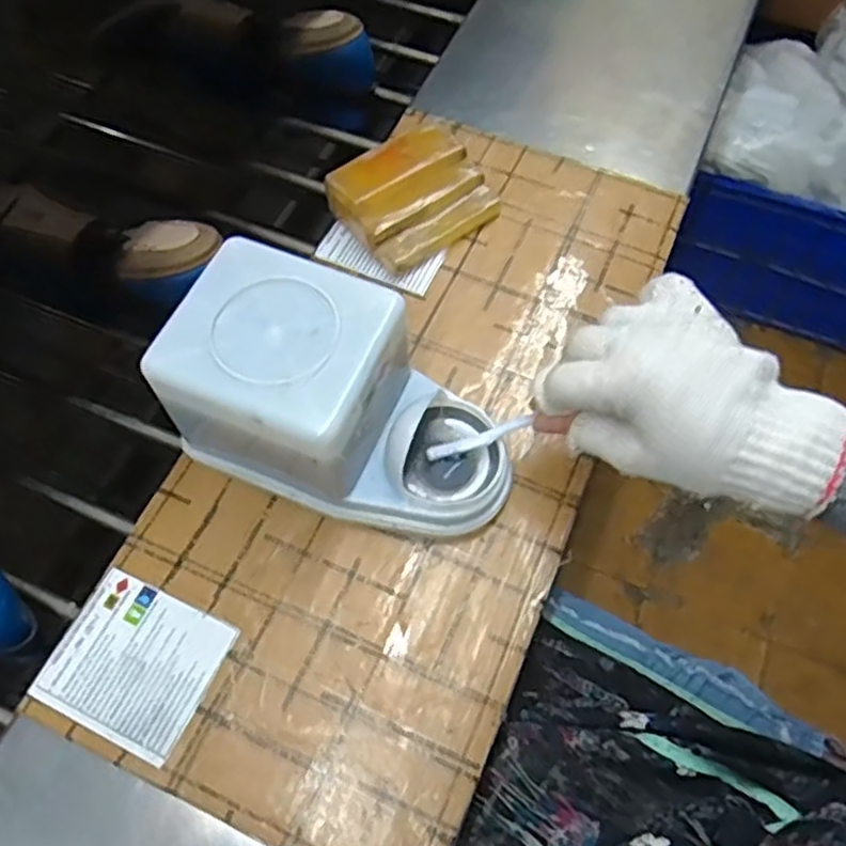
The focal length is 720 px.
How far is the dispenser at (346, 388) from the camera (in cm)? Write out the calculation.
Opposite edges: (153, 340), (511, 488)
Real size: about 21.5 cm
Size in the image = sqrt((511 - 153)^2 + (488 - 340)^2) = 387 px
Depth = focal length * real size / size in the image = 720 * 21.5 / 387 = 40.0 cm
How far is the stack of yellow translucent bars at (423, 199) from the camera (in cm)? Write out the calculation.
Opposite edges: (340, 221), (464, 146)
Real size: about 10.3 cm
Size in the image = sqrt((464 - 340)^2 + (221 - 146)^2) = 145 px
Depth = focal length * real size / size in the image = 720 * 10.3 / 145 = 51.1 cm
